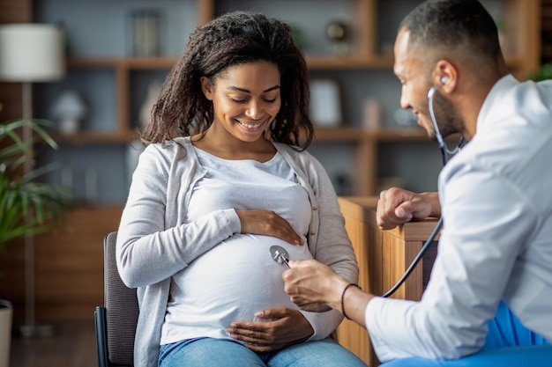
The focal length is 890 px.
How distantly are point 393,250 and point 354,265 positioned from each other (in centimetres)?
15

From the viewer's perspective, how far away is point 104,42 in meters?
5.32

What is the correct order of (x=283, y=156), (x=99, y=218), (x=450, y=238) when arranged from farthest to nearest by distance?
(x=99, y=218) > (x=283, y=156) > (x=450, y=238)

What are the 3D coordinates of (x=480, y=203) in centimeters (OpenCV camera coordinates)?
(31, 3, 136)

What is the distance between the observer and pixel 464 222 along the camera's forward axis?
53.8 inches

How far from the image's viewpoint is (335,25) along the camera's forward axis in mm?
5309

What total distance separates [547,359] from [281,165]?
3.05 ft

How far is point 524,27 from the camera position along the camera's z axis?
5262mm

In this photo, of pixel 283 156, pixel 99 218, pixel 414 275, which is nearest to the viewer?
pixel 414 275

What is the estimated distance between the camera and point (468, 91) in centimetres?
152

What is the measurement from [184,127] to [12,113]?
119 inches

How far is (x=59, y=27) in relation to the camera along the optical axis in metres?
5.06

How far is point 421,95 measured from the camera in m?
1.55

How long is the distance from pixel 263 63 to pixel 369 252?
53cm

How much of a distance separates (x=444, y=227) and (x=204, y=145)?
912mm

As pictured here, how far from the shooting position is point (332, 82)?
544 centimetres

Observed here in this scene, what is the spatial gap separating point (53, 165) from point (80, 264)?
1.93 feet

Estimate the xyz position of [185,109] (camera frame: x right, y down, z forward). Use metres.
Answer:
(-0.23, -0.19, 2.25)

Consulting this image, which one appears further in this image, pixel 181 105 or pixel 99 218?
pixel 99 218

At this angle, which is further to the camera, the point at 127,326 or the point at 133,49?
the point at 133,49

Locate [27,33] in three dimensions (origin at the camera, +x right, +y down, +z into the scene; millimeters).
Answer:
(-1282, -774, 4602)

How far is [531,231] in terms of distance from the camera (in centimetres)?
138

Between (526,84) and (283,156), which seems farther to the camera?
(283,156)
